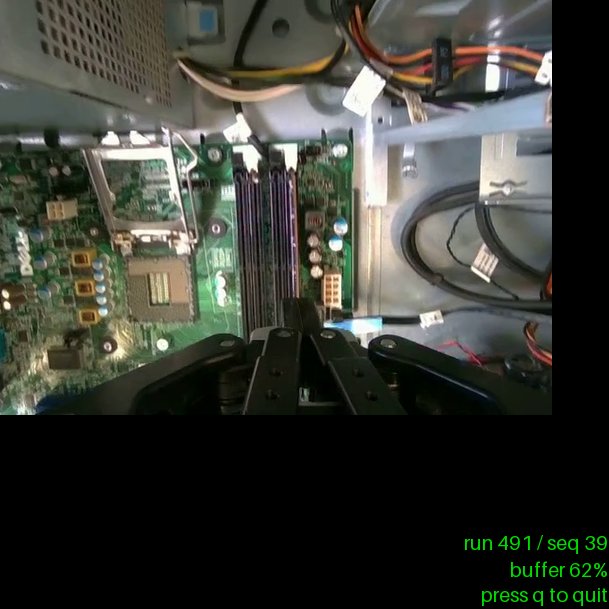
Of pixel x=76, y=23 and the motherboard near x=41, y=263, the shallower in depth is pixel x=76, y=23.
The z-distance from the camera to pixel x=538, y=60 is 0.172 meters.
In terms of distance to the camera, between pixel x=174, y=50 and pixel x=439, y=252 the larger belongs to pixel x=439, y=252.
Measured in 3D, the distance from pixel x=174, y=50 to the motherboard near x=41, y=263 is 0.145 meters.
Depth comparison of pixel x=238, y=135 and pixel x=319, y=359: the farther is pixel x=238, y=135.
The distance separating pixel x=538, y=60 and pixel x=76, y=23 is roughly 0.198 meters.
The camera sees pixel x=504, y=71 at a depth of 0.196 meters.
